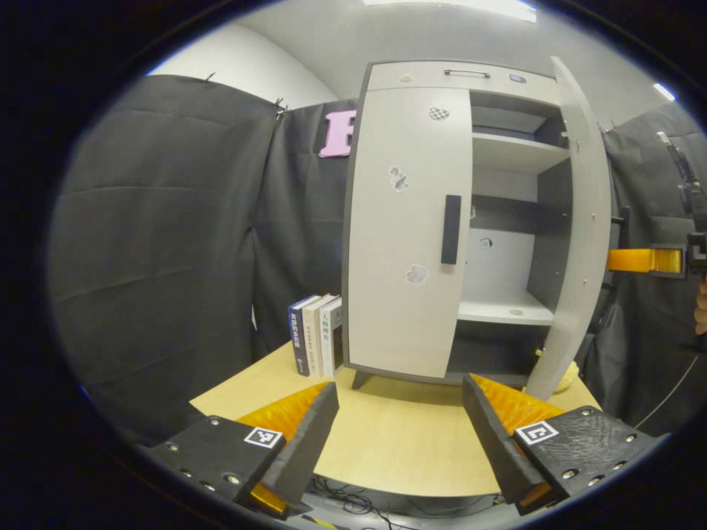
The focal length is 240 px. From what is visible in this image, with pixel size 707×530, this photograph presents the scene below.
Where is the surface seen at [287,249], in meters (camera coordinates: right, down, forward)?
(-0.324, -0.083, 1.119)

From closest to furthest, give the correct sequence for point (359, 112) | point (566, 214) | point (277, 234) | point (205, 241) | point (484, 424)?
point (484, 424) → point (566, 214) → point (359, 112) → point (205, 241) → point (277, 234)

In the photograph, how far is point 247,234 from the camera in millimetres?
1119

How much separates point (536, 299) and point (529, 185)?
43.4 cm

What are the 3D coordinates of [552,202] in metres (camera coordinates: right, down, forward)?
(0.536, -0.204, 0.454)

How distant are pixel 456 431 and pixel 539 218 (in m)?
0.758

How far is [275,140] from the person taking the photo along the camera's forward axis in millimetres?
1108

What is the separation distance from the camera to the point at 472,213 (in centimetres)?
67.5

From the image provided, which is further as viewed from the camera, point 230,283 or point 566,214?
point 230,283

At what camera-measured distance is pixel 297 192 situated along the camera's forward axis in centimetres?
111.6

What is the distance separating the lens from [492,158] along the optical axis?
0.524 meters

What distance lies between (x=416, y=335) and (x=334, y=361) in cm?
35.1

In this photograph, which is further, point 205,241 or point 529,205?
point 205,241

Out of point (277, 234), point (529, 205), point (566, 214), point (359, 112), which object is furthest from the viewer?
point (277, 234)

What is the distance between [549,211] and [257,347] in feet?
4.858

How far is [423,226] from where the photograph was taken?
0.467 meters

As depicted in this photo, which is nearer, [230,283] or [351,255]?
[351,255]

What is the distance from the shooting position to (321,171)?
106.9 centimetres

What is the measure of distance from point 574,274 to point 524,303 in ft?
0.699

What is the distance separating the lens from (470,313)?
479mm

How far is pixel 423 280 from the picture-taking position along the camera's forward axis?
485mm

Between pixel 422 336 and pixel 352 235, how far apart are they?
1.015 feet

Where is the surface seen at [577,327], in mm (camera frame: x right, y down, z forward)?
(410, 135, 275)
